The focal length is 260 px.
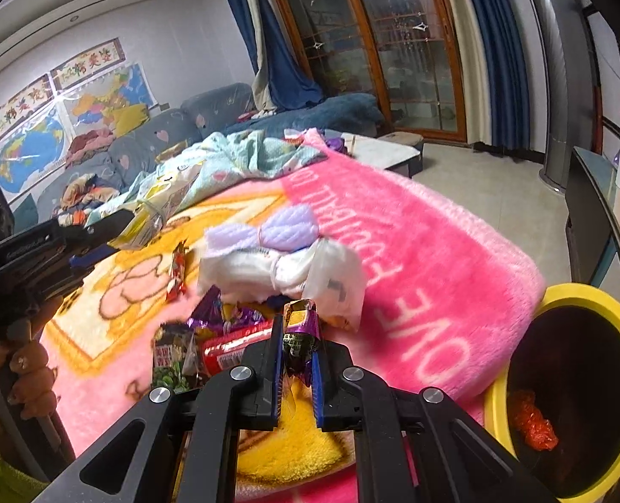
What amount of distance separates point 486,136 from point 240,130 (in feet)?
6.898

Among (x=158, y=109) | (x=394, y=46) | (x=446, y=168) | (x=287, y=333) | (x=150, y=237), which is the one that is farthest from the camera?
(x=158, y=109)

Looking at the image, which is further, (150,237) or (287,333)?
(150,237)

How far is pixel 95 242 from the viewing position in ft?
0.445

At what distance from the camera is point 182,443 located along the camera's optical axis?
5.7 cm

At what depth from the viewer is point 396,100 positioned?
7.059 ft

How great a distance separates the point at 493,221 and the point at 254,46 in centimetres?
263.3

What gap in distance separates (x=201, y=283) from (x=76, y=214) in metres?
1.992

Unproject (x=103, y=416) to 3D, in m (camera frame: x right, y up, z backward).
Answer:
(-0.219, -0.177, -0.171)

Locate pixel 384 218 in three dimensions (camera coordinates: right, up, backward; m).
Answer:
(0.096, 0.043, -0.324)

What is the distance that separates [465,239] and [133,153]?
105.93 inches

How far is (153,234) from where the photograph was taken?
181 millimetres

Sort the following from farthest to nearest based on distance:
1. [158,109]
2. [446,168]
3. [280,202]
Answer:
1. [158,109]
2. [446,168]
3. [280,202]

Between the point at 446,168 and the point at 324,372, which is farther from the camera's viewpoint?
the point at 446,168

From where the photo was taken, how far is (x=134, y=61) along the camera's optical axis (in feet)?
6.044

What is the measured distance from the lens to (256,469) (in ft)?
0.424

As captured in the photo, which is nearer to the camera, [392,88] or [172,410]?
[172,410]

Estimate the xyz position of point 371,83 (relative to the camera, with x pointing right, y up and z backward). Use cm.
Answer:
(61.7, 164.3, -212.8)

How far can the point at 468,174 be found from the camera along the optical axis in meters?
1.463

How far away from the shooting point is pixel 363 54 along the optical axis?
194.7cm

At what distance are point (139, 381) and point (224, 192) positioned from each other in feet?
1.431

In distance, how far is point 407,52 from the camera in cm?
173.2

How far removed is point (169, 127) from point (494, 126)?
2908 millimetres
